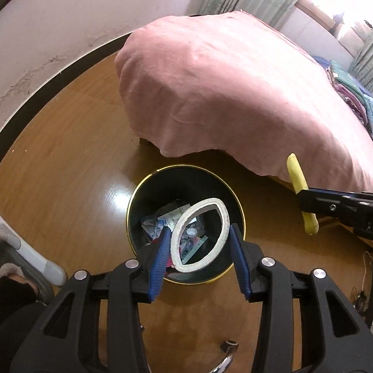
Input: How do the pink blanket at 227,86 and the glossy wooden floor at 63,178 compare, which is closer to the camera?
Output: pink blanket
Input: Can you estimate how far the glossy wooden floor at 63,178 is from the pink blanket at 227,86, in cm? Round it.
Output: 58
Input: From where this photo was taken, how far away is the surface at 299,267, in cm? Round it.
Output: 61
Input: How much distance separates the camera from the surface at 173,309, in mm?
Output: 457
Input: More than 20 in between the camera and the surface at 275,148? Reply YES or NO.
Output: NO
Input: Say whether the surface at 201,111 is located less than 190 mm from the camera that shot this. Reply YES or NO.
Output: NO
